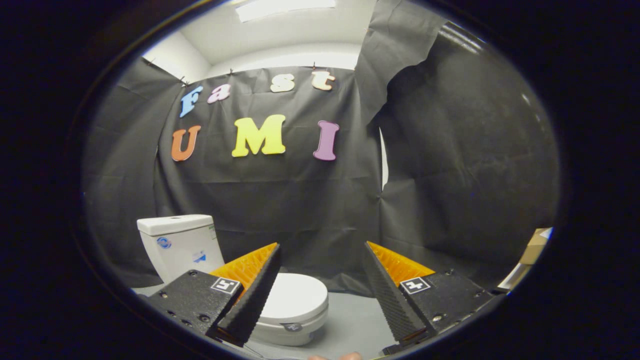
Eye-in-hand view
### Check whether the black cloth wall at <280, 200> lies at a greater depth than the spot at pixel <403, 147>.
Yes.

### How far apart are the spot at pixel <443, 223> and the black cloth wall at <280, 200> in real space, point to point in cm? Write numbers in words.
Ninety-seven centimetres.

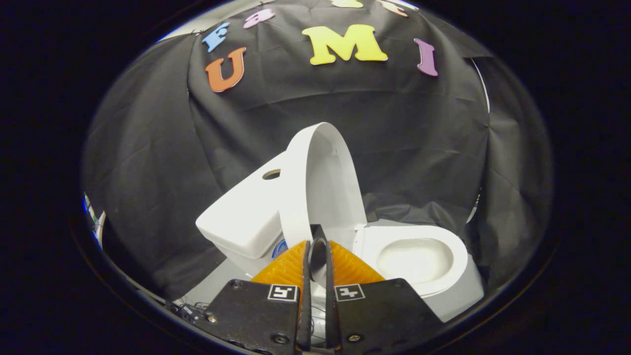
### Check whether the tank at <244, 217> lies at a greater depth than the spot at pixel <252, 118>.
No.

### How far apart are the spot at pixel <255, 140> and the tank at <244, 217> in real space, point to point in cm? Write numbers in words.
Eighty-two centimetres.

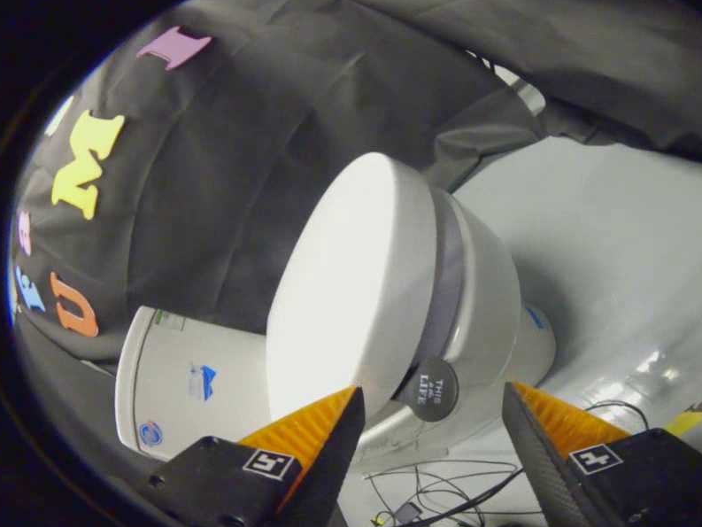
### Check whether the spot at pixel <543, 307> lies at a greater depth than the spot at pixel <610, 282>.
Yes.

### How far apart are the spot at pixel <283, 149> and the spot at pixel <543, 307> in real space, point to point in cm? Write numbers in words.
Ninety-three centimetres.

